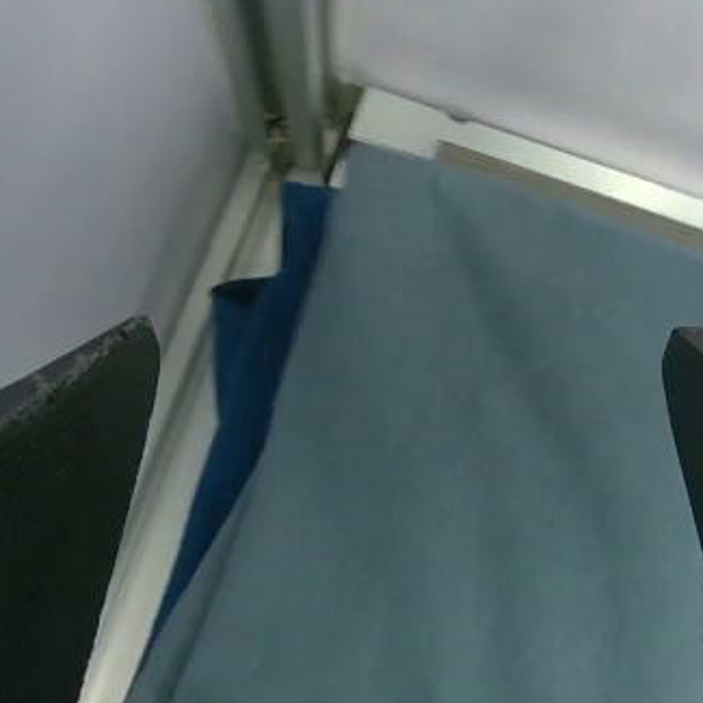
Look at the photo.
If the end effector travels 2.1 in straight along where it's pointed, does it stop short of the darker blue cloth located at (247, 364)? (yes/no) no
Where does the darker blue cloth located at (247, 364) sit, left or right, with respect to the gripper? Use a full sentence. Aligning the TCP with the darker blue cloth located at (247, 364) requires a shift to the left.
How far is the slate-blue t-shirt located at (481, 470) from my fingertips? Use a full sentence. The Euclidean distance from the gripper fingertips to the slate-blue t-shirt located at (481, 470) is 89 mm.
